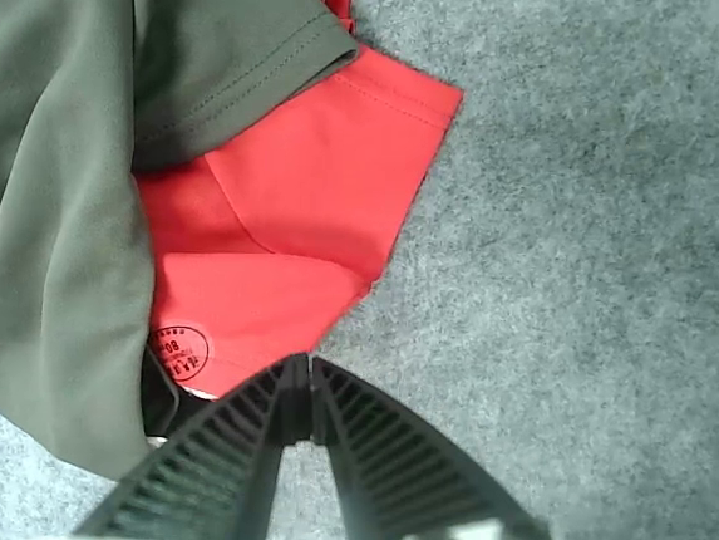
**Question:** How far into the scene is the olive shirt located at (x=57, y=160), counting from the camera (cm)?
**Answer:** 20 cm

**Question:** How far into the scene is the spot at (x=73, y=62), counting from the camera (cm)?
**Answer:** 19 cm

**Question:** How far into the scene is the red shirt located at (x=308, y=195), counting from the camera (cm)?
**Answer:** 24 cm

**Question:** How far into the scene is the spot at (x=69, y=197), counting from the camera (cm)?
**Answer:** 20 cm

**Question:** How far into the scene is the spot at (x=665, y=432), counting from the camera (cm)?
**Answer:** 24 cm

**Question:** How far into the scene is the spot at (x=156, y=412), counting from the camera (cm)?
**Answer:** 21 cm

